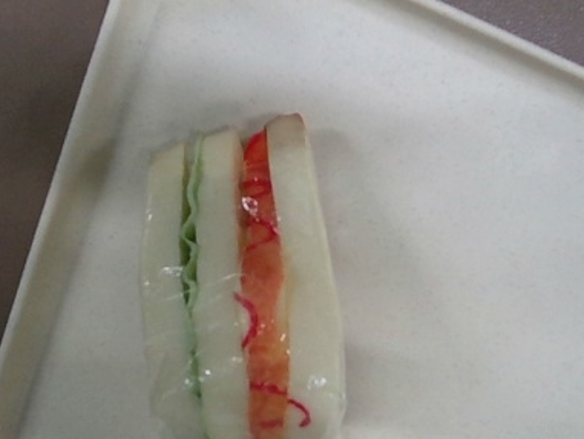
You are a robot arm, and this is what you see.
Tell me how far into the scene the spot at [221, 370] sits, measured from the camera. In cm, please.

13.8cm

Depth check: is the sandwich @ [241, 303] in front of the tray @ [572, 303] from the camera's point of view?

Yes

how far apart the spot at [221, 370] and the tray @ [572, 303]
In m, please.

0.129m

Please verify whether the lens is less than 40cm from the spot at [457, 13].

Yes

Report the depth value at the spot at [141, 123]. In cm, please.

19.7cm

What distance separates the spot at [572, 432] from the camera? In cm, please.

21.0cm

